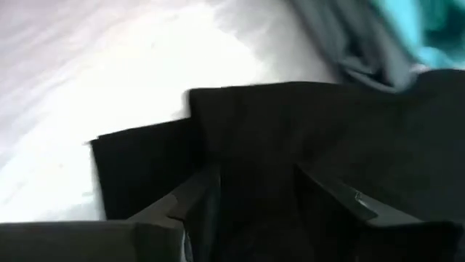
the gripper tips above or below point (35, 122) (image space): below
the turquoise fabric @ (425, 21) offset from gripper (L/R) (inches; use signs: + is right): +4
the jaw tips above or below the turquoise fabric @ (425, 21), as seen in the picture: below
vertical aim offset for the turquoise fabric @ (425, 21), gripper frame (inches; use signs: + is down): -3
